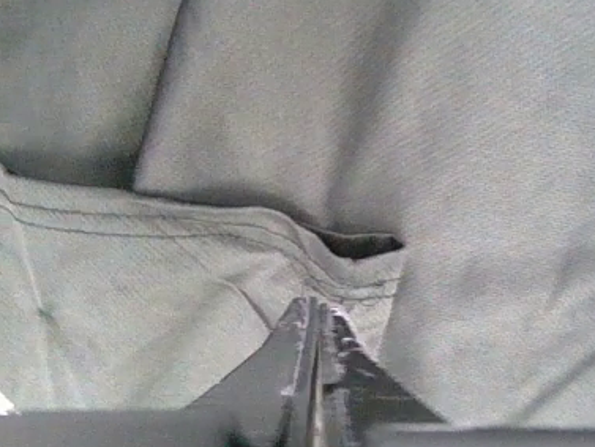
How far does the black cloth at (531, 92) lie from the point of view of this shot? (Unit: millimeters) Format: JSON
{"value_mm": 168}
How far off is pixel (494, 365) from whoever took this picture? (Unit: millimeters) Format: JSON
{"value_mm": 203}
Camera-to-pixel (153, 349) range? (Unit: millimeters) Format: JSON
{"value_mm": 217}
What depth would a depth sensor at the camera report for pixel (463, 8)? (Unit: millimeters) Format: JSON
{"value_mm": 162}
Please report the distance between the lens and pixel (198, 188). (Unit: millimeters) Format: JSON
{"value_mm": 191}
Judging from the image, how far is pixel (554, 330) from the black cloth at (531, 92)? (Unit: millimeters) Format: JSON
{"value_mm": 79}
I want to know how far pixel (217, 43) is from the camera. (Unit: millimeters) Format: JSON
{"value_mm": 173}
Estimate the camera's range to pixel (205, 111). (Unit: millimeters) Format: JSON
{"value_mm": 181}
